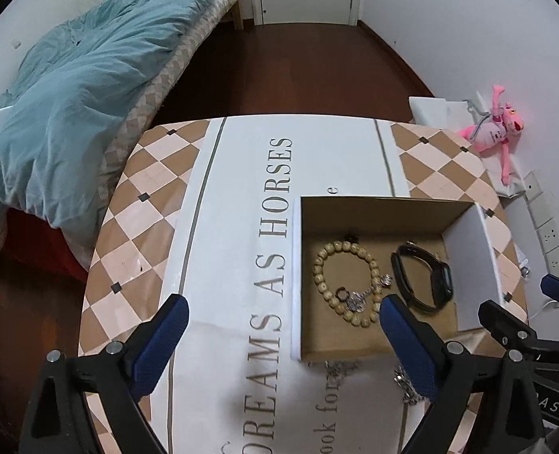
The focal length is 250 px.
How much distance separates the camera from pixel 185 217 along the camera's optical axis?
26.7 centimetres

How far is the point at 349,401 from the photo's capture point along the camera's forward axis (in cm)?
17.6

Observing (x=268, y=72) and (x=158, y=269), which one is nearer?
(x=158, y=269)

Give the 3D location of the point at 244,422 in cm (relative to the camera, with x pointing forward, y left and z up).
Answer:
(17.0, 3.2, -17.8)

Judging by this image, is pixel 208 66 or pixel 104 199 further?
pixel 208 66

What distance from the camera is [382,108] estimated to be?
1019 mm

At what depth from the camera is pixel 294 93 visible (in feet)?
3.547

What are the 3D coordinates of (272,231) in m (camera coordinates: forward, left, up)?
(0.255, 0.007, -0.005)

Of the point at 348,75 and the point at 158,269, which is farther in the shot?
the point at 348,75

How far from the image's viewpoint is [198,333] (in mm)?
210

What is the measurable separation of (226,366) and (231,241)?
0.411 feet

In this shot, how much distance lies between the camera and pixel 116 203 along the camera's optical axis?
11.08 inches

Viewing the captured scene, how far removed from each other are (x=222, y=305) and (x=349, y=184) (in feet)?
0.632

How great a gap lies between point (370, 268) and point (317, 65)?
4.619 feet

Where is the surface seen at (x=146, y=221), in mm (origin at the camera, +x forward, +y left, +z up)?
(267, 160, 6)

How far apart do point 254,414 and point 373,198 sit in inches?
8.52

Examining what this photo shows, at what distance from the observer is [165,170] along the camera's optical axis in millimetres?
302

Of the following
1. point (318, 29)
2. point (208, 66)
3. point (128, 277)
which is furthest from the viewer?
point (318, 29)

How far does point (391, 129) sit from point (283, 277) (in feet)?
0.883

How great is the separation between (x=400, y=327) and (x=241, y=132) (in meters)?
0.313

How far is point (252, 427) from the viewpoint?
16.7cm

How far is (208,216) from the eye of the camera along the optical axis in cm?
26.7

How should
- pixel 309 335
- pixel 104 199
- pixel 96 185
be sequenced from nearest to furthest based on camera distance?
pixel 309 335, pixel 96 185, pixel 104 199
